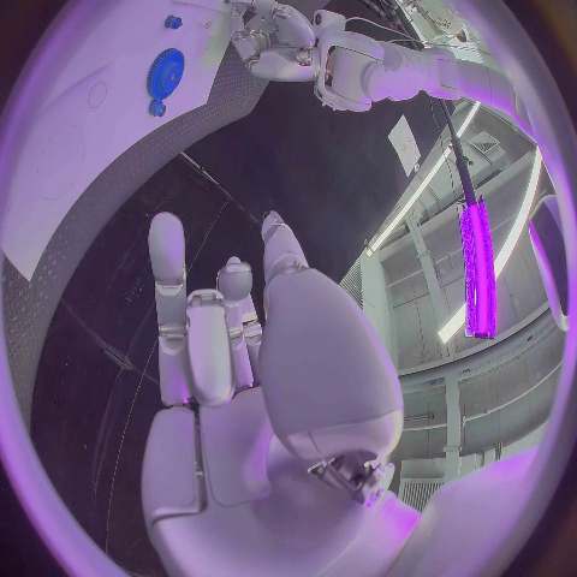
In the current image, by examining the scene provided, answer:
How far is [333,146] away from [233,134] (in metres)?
0.555

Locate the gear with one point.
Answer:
(165, 76)

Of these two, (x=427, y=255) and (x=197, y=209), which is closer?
(x=197, y=209)

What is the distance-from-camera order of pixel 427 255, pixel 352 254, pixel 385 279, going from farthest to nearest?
1. pixel 385 279
2. pixel 427 255
3. pixel 352 254

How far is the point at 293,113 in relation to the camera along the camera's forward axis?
0.669 m

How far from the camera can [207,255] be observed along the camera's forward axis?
74.7 cm

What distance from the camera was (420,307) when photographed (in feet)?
6.815

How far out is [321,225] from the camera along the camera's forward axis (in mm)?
989

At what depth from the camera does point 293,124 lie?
0.699 metres

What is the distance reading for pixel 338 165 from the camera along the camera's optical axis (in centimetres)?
81.2

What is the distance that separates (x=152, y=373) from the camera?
0.507 metres

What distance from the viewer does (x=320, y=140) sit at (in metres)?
0.744

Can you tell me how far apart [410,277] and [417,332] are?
812 mm

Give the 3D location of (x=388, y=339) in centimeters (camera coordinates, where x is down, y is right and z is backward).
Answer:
(64.0, 163.7, -214.6)

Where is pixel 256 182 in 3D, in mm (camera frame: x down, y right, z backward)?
(-485, -150, -846)

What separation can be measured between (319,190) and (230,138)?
561mm

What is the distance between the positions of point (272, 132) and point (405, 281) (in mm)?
2912

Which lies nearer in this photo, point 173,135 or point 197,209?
point 173,135
